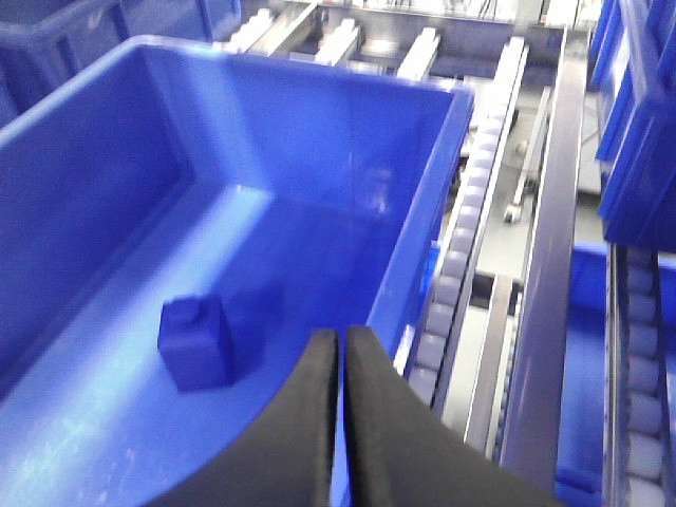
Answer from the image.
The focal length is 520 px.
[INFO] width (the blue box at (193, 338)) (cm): 5.7
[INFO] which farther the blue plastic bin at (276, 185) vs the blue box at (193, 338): blue plastic bin
